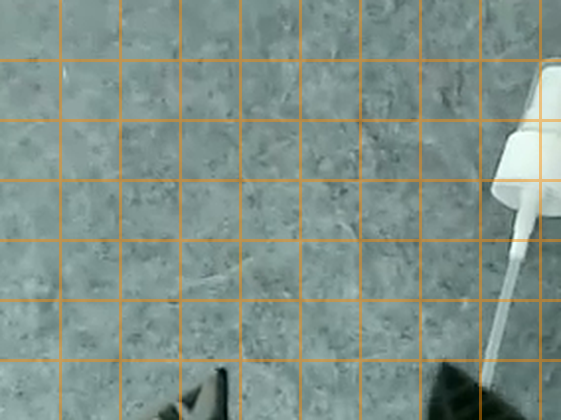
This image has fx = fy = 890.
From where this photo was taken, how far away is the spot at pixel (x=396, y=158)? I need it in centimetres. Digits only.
27.8
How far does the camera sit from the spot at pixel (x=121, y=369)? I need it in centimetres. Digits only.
28.9
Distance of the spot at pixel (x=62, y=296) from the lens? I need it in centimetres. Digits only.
30.9
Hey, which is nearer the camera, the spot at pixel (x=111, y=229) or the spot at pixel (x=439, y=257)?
spot at pixel (x=439, y=257)
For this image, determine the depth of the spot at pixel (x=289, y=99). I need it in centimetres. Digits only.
30.1
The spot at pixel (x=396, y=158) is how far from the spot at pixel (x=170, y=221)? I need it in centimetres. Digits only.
7.9
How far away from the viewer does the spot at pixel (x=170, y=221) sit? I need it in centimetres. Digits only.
30.2
